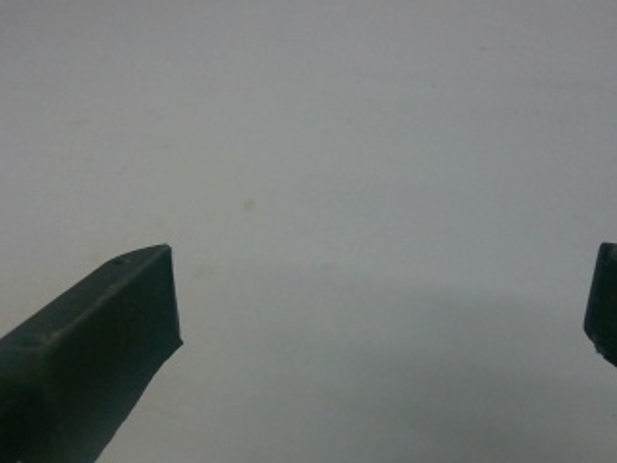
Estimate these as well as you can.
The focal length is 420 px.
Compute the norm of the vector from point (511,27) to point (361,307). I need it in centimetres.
Roughly 24.9 centimetres
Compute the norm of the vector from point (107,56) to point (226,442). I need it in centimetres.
Roughly 33.6 centimetres
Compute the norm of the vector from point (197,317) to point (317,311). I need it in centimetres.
Roughly 5.2 centimetres
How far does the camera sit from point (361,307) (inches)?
Roughly 6.8 inches
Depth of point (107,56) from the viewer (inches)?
Roughly 14.2 inches
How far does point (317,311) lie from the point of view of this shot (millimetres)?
Roughly 176 millimetres
